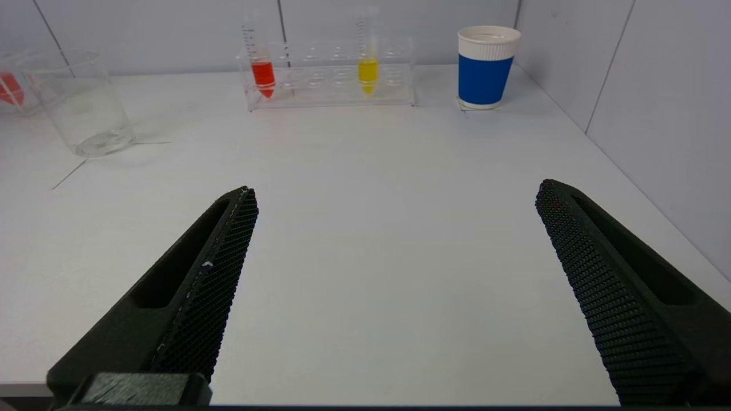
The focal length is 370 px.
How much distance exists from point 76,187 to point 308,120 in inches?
10.59

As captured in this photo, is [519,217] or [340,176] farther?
[340,176]

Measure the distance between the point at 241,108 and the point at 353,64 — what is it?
23.3 centimetres

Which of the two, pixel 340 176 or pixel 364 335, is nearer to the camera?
pixel 364 335

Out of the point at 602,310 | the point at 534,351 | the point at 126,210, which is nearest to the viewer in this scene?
the point at 602,310

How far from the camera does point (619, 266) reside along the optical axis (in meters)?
0.084

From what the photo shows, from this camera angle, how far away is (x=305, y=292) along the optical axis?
272 millimetres

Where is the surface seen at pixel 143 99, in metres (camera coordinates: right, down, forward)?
(-0.354, -0.175, 0.580)

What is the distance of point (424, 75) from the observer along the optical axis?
61.8 cm

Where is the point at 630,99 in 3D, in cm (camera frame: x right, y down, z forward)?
(25.7, -10.9, 36.1)

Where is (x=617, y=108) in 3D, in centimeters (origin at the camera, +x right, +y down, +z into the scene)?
(25.9, -10.6, 38.3)

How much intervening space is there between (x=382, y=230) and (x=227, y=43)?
51.8cm

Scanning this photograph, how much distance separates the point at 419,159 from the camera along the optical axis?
1.345 ft

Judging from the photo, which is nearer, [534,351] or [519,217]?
[534,351]

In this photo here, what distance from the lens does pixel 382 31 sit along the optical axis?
0.637 m

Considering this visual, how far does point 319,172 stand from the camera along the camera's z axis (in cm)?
39.6

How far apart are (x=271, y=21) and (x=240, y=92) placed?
144 mm

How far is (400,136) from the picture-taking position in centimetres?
45.4

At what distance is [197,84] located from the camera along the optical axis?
622mm

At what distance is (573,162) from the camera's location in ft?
1.296

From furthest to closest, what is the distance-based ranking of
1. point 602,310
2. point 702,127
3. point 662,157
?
point 662,157, point 702,127, point 602,310

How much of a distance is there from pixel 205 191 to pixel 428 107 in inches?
12.26

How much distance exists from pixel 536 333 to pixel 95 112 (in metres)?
0.497
